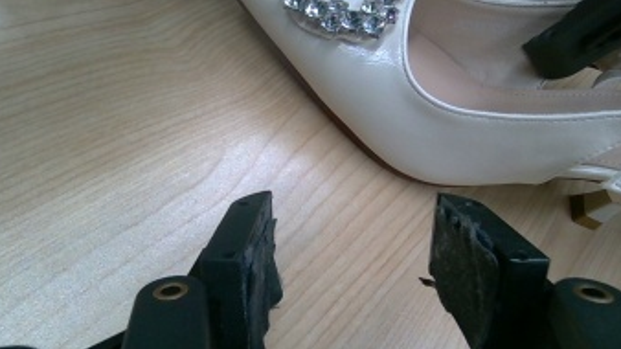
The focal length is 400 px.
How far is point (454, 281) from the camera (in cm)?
9.2
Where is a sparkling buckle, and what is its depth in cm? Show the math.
Position in the image: (326, 17)
Edge pixels: (296, 20), (395, 20)
Span in pixels = 395 - 296 = 99 px
True span ≈ 3.6 cm
Depth = focal length · true span / span in pixels = 400 · 3.6 / 99 = 14.5 cm
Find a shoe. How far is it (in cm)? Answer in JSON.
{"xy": [412, 85], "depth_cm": 13.9}
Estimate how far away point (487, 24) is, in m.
0.177
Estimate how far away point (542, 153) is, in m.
0.141
